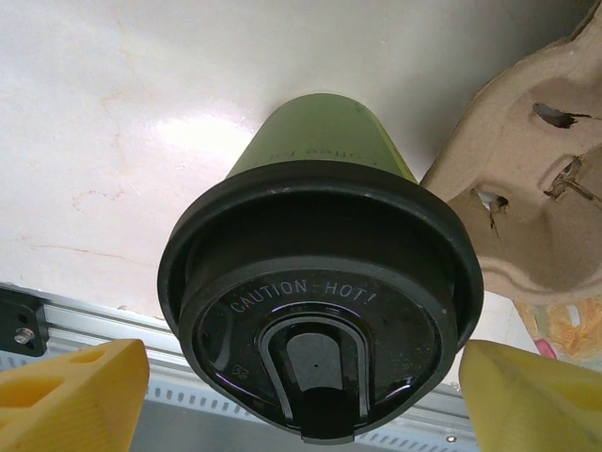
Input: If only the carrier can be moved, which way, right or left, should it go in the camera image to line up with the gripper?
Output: Left
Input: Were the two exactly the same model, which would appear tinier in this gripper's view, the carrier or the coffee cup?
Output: The carrier
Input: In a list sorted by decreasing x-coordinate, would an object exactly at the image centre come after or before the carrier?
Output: After
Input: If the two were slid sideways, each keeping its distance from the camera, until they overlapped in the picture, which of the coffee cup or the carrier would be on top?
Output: The coffee cup
